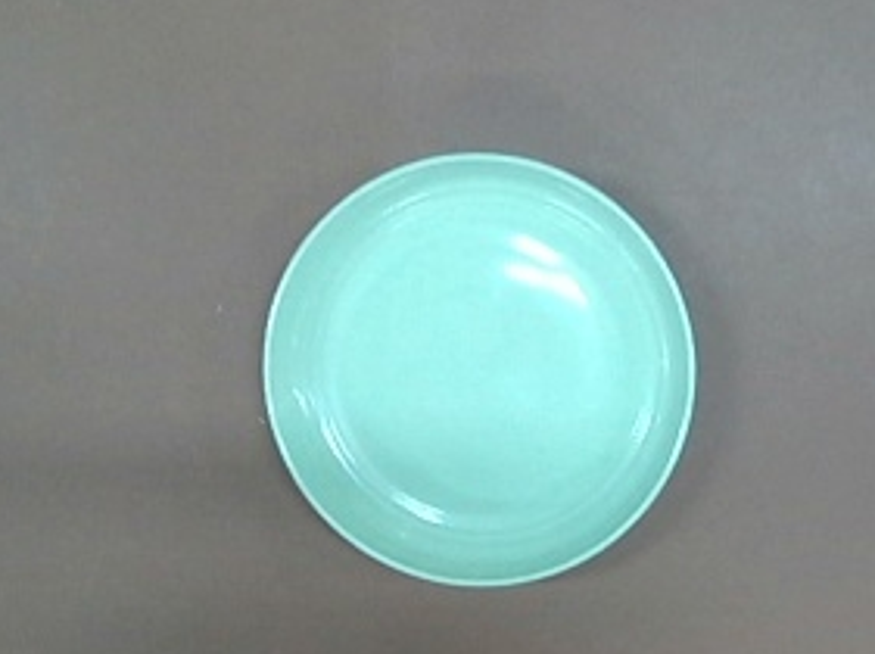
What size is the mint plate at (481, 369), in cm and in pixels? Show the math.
Physical size ≈ 19.9 cm
Edge pixels: (479, 154), (479, 587)
Apparent size = 587 - 154 = 433 px
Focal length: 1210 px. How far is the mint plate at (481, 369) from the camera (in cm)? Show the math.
Distance = focal length × physical size / apparent size = 1210 × 19.9 / 433 = 55.6 cm
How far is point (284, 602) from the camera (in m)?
0.597
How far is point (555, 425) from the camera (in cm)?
57.4
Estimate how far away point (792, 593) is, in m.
0.589
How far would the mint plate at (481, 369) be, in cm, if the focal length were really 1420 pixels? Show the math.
Distance = focal length × physical size / apparent size = 1420 × 19.9 / 433 = 65.3 cm
